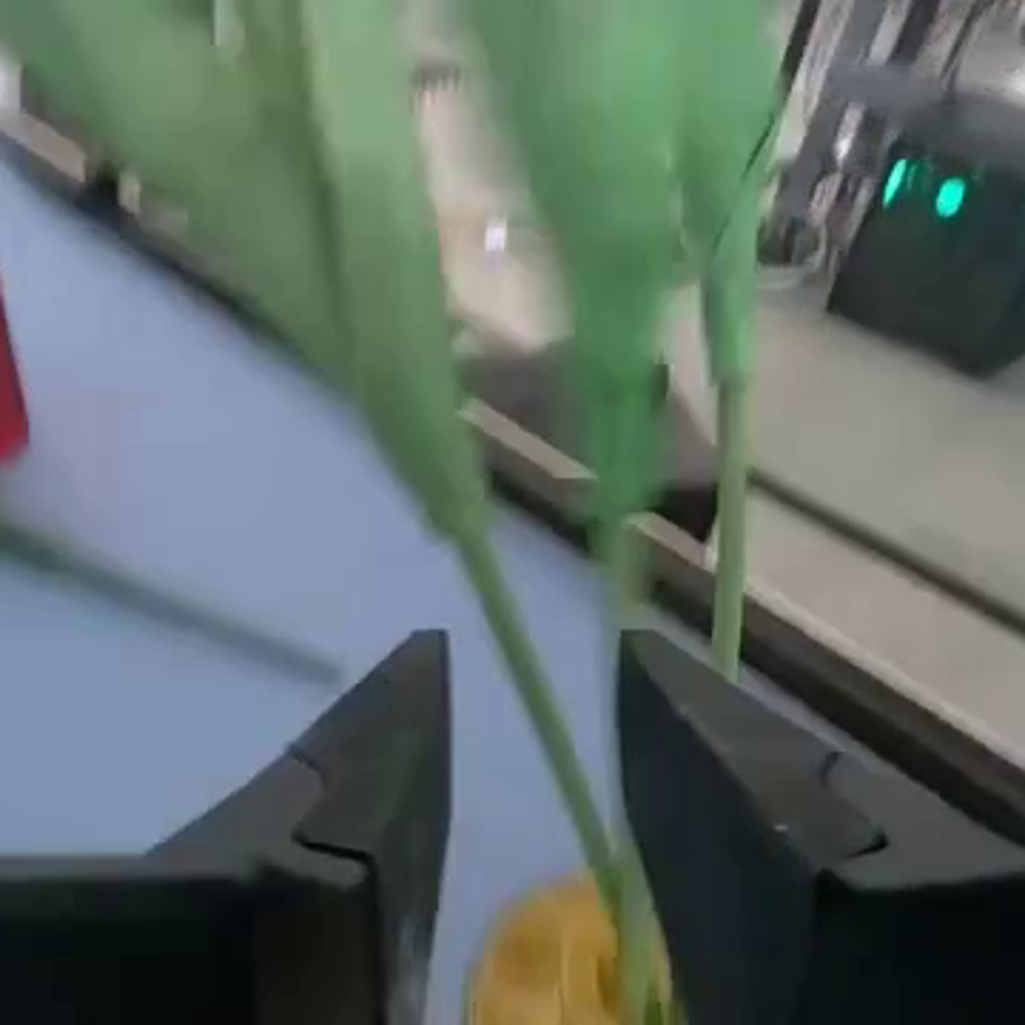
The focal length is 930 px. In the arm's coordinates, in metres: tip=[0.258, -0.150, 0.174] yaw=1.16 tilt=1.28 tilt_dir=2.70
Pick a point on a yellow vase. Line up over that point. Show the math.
Yellow vase: at (542, 983)
Where the gripper would land: below the picture
Gap right in the picture ~ 0.016 m
Gap up in the picture ~ 0.013 m
Picture right, in the arm's axes = (cos(yaw), sin(yaw)) = (cos(1.16), sin(1.16)) = (0.399, 0.917)
Picture up, in the arm's axes = (-sin(yaw), cos(yaw)) = (-0.917, 0.399)
Move = gap right * picture right + gap up * picture up = 0.016 * (0.399, 0.917) + 0.013 * (-0.917, 0.399) = (-0.006, 0.020) m
Target = tip + move = (0.258, -0.150) + (-0.006, 0.020) = (0.252, -0.130) m
Length of the move = sqrt((-0.006)**2 + 0.020**2) = 0.021 m
Already lined up (within 0.02 m)? 0.021 >= 0.02, so no
